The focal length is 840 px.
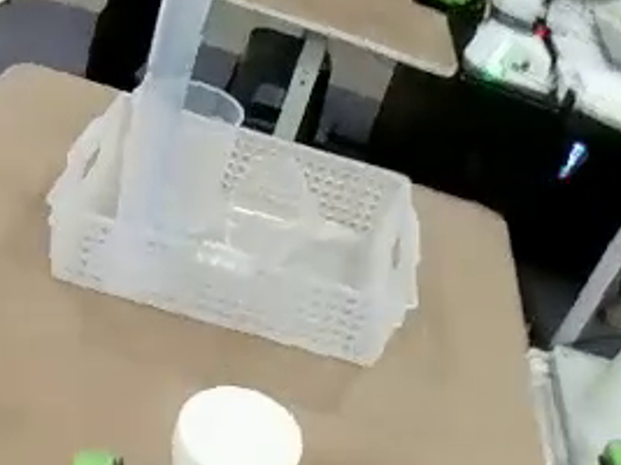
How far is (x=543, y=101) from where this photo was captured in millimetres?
1769

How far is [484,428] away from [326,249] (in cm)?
24.1

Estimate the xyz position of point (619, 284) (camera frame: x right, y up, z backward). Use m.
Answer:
(0.960, -0.163, -2.496)

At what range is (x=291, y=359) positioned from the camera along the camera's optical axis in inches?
25.45

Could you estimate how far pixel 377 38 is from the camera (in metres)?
1.77

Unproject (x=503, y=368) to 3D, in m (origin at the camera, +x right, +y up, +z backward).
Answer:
(0.167, -0.119, -0.713)

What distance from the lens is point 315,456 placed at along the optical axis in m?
0.57

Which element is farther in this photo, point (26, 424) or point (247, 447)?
point (26, 424)

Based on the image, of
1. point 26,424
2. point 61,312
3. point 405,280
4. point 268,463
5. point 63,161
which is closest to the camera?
point 268,463

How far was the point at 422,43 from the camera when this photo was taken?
6.058ft

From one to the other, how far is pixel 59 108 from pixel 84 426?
44.5 centimetres

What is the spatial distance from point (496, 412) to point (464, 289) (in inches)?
6.84

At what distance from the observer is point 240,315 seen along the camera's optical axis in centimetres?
64.1

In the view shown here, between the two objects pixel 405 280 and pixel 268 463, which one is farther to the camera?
pixel 405 280

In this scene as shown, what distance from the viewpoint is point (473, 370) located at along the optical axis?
0.70 meters

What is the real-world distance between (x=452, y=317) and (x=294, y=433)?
438 mm

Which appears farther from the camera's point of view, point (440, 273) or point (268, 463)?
point (440, 273)

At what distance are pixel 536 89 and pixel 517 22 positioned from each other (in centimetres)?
18.4

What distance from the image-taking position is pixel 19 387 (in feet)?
1.76

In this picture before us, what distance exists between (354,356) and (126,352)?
0.18 meters

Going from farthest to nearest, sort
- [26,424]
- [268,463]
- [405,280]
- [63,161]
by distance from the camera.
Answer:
[63,161] → [405,280] → [26,424] → [268,463]

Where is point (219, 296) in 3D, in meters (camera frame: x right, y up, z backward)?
(-0.068, -0.048, -0.629)

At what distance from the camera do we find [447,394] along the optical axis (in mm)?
664
